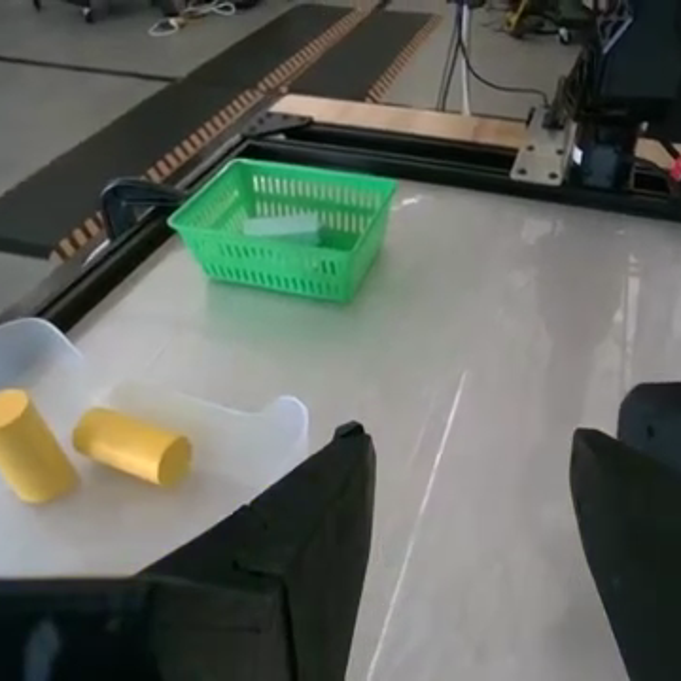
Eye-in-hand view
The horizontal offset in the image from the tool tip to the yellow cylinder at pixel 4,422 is twenty-two centimetres to the left.
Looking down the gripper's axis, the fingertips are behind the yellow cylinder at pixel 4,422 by eighteen centimetres.
